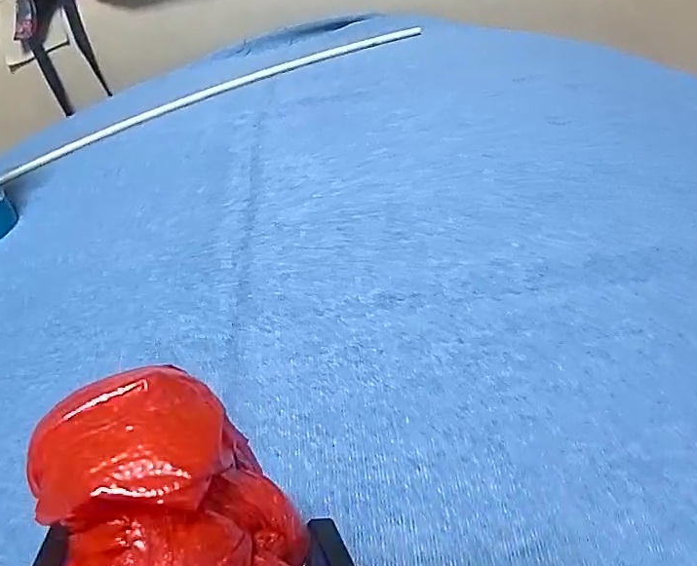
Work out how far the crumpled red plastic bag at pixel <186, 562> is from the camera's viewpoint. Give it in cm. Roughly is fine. Roughly 8cm.
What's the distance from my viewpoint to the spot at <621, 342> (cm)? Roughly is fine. 24cm from the camera.
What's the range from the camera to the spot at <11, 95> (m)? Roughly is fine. Maybe 0.76m.
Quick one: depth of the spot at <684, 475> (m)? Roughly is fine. About 0.19m from the camera.
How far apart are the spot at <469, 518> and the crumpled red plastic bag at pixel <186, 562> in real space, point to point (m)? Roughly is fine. It comes to 0.13m.
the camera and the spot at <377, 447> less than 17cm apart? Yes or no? no
